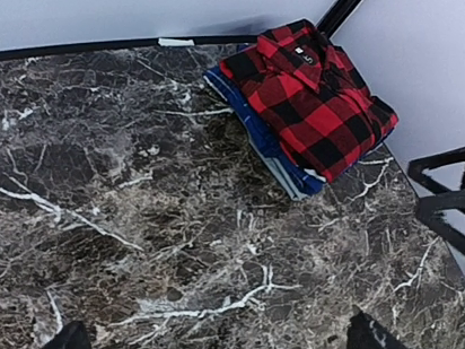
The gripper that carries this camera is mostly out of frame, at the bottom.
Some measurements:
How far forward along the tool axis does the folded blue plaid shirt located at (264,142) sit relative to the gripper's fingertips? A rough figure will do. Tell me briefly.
Approximately 16 inches.

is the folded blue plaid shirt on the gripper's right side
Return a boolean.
true

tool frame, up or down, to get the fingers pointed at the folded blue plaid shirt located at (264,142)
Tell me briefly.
Move down.

